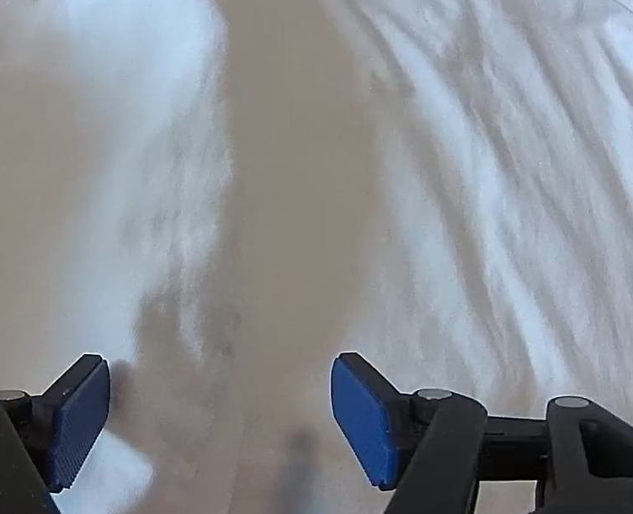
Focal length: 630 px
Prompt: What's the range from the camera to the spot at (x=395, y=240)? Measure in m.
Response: Roughly 0.239 metres.

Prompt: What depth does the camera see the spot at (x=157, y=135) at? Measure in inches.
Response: Roughly 7.6 inches.

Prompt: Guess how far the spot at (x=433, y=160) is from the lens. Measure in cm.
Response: Roughly 26.7 centimetres.

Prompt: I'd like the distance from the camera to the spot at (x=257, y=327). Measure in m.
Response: Roughly 0.201 metres.

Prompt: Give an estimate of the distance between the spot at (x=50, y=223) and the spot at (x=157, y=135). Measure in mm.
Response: Roughly 45 millimetres.

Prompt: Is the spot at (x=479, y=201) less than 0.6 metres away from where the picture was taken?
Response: Yep.

